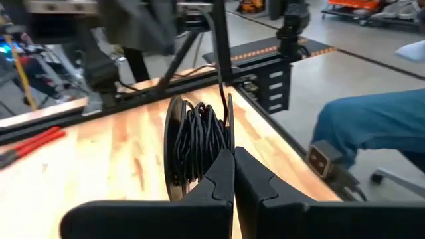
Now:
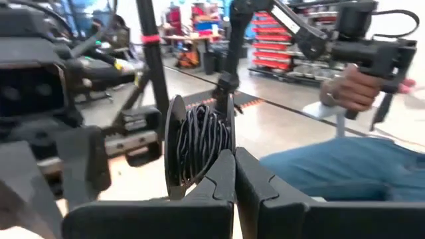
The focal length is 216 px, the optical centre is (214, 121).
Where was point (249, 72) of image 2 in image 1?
[322, 15]
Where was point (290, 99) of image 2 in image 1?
[371, 48]
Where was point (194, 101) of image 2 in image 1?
[255, 49]
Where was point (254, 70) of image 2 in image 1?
[329, 12]
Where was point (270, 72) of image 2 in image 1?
[350, 13]
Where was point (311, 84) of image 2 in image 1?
[406, 28]
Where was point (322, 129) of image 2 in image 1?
[409, 86]
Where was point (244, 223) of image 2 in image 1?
on the gripper
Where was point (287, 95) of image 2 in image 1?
[368, 43]
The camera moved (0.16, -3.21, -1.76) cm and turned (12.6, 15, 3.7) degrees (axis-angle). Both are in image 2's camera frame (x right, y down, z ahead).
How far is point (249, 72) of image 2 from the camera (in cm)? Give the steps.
Same point in image 1: (322, 15)
Lens distortion: small
Without the rotation = (322, 15) rotated by (-12.6, -15, -3.7) degrees = (248, 71)
Parallax in x = 248 - 249 = -1 px, too small to triangulate
Depth by eye: about 475.5 cm
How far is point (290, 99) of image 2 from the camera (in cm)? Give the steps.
Same point in image 1: (371, 48)
Lens distortion: small
Without the rotation = (371, 48) rotated by (-12.6, -15, -3.7) degrees = (289, 98)
Parallax in x = 289 - 290 = -1 px, too small to triangulate
Depth by eye: about 310.7 cm
